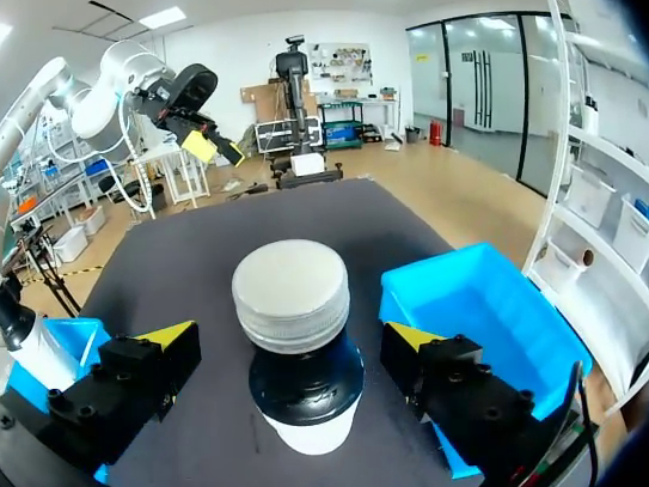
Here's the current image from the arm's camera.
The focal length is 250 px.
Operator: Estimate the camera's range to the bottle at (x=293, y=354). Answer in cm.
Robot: ~8 centimeters.
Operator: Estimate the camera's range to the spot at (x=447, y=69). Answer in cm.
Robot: ~312 centimeters.
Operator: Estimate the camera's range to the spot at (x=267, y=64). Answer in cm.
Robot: ~330 centimeters.
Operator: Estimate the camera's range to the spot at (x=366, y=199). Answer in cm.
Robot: ~58 centimeters.
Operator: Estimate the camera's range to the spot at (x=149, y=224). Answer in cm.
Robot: ~54 centimeters.
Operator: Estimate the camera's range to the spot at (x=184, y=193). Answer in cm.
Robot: ~265 centimeters.
